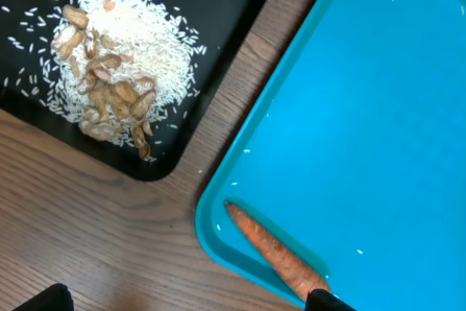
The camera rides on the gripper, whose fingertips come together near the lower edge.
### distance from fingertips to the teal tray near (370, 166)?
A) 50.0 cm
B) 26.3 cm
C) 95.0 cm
B) 26.3 cm

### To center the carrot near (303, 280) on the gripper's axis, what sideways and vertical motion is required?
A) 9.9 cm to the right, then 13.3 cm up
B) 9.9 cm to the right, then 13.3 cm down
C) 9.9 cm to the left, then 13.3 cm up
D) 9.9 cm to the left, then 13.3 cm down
B) 9.9 cm to the right, then 13.3 cm down

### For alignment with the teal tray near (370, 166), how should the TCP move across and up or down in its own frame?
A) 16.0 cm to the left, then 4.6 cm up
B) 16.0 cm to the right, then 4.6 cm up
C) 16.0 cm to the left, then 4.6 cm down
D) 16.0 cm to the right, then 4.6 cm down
D) 16.0 cm to the right, then 4.6 cm down

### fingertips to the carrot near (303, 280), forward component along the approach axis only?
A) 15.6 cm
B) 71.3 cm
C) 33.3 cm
A) 15.6 cm

